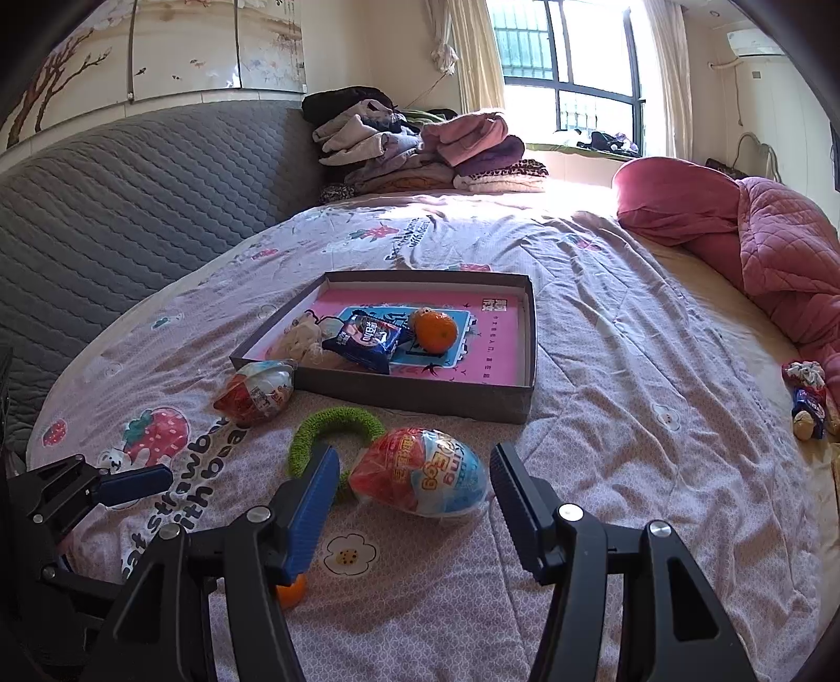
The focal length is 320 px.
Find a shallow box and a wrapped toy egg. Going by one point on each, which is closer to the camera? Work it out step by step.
Shallow box: at (461, 401), depth ≈ 24.8 cm
Wrapped toy egg: at (421, 480), depth ≈ 16.1 cm
Depths: 16.1 < 24.8
Answer: wrapped toy egg
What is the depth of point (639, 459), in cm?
19.7
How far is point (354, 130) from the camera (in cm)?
108.4
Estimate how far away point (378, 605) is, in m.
0.145
